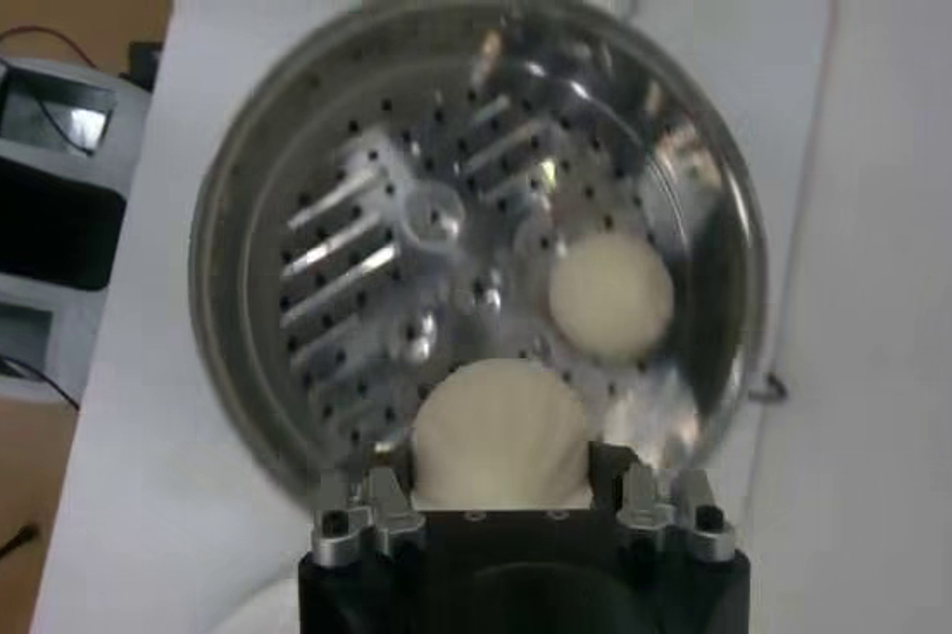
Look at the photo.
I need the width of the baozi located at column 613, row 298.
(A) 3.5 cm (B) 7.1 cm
(B) 7.1 cm
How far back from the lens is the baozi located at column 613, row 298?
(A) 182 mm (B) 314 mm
(B) 314 mm
